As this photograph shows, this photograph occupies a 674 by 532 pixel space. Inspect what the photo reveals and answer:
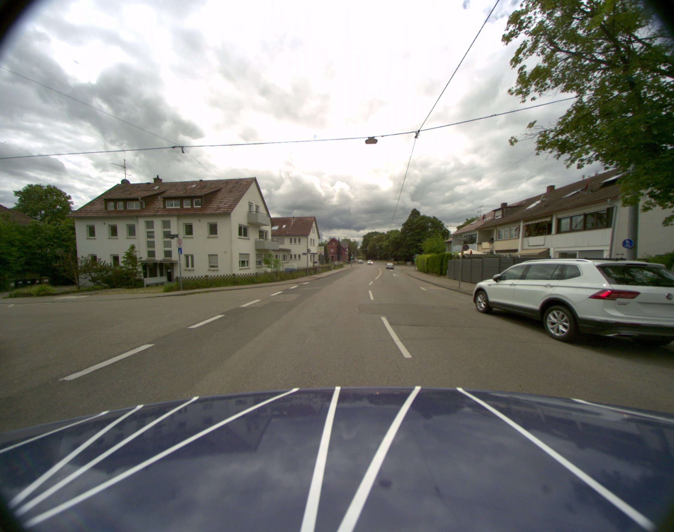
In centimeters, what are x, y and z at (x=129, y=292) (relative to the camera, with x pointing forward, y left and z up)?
(1652, 1457, -166)

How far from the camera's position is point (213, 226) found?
23908mm

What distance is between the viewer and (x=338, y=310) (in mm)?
8323

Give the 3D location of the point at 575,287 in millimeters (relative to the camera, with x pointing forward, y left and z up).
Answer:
(4429, -4438, -357)

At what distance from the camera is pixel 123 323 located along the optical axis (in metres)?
7.77

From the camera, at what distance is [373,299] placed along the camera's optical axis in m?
9.36

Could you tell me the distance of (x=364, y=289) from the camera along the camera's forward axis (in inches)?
488

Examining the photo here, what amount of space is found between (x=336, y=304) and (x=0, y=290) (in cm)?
3171

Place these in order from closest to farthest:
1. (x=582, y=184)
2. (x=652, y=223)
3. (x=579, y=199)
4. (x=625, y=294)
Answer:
(x=625, y=294)
(x=652, y=223)
(x=579, y=199)
(x=582, y=184)

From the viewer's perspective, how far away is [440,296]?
10837 millimetres

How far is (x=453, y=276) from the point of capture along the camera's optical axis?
22.5 meters

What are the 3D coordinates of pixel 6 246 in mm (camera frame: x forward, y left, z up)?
(20813, 29180, 1932)

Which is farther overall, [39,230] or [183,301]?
[39,230]

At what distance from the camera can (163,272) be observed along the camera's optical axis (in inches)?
902

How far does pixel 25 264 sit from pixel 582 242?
4841cm

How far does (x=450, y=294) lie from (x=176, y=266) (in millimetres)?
23794

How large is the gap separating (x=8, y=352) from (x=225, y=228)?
17.6 meters

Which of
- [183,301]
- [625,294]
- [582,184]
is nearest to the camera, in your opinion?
[625,294]

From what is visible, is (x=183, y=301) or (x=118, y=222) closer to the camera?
(x=183, y=301)

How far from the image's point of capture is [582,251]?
17.0 metres

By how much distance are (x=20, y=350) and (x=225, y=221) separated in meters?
17.7

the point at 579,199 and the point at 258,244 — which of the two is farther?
the point at 258,244

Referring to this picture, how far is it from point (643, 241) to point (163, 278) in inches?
1368
